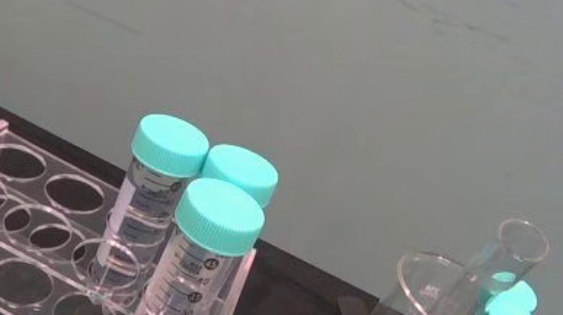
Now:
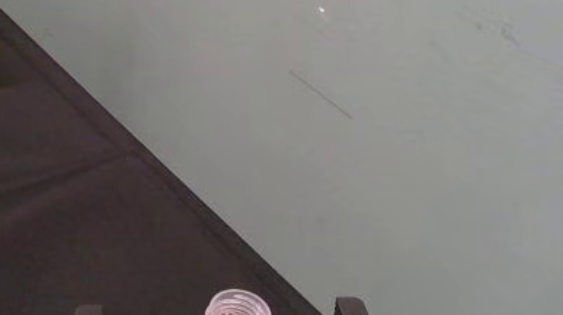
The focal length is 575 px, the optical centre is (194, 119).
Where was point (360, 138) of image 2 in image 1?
[148, 49]
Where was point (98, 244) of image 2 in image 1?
out of view
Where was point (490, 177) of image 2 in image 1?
[254, 53]
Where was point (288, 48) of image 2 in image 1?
out of view
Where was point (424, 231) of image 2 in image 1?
[218, 113]
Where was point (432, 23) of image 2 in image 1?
out of view
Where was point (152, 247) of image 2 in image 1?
out of view
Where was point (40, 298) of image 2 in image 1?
out of view
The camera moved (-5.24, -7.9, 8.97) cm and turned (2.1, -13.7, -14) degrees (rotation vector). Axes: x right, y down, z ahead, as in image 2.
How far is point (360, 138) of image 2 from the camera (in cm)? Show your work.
Same point in image 1: (148, 49)
Lens distortion: small
Without the rotation = (148, 49) rotated by (-2.1, 13.7, 14) degrees = (301, 77)
Shift in y = 77 - 138 = -61 px
Pixels from centre = 77 - 119 = -42 px
Depth = (focal length * move down - pixels from centre * move ahead) / shift = (575 * (-7.9) - (-42) * 8.97) / (-61) = (-4542.5 - (-376.74)) / (-61) = -4165.76 / (-61) = 68.3 cm
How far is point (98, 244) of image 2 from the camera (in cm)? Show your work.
Same point in image 1: out of view, so can't triangulate
Estimated depth ~ 32.4 cm
